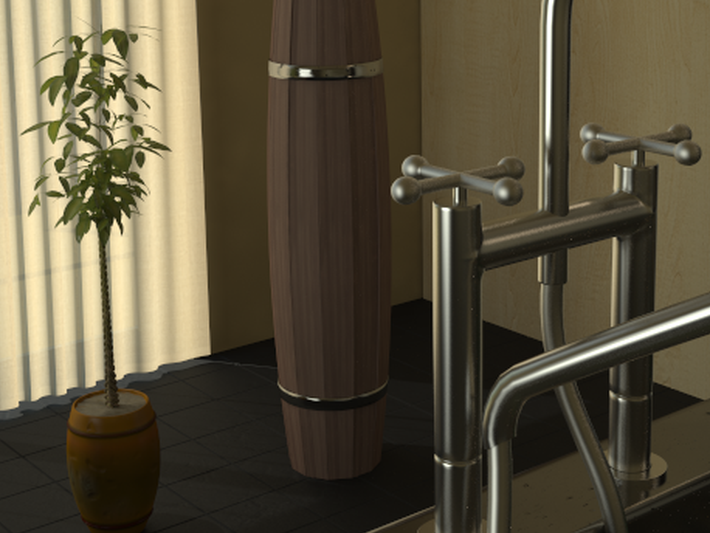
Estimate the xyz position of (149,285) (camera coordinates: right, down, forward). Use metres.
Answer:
(-0.47, 0.04, 3.21)

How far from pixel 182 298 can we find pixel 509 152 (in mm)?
882

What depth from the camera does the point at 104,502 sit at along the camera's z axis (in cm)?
246

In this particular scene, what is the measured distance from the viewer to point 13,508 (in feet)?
8.68

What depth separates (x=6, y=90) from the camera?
2914 mm

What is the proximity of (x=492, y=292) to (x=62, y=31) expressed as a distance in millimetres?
1299

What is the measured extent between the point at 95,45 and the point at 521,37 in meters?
1.02

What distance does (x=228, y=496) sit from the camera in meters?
2.67

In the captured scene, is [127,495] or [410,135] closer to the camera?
[127,495]

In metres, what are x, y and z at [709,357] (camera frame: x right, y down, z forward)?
(0.78, 0.20, 3.04)

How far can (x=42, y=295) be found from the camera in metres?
3.07

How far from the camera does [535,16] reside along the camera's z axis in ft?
10.7

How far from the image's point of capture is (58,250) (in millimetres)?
3046

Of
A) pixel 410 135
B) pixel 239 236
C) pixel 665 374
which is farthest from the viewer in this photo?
pixel 410 135

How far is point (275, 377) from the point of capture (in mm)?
3262

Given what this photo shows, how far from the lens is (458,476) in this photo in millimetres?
873

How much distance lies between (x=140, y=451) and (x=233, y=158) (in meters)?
1.06

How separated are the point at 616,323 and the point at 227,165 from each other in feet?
7.99

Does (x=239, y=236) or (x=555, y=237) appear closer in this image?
(x=555, y=237)

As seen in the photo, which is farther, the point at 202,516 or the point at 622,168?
the point at 202,516

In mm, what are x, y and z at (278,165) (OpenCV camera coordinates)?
(-144, -191, 2573)

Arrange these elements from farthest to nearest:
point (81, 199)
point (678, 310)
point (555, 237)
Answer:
1. point (81, 199)
2. point (555, 237)
3. point (678, 310)

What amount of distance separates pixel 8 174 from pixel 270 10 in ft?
2.51
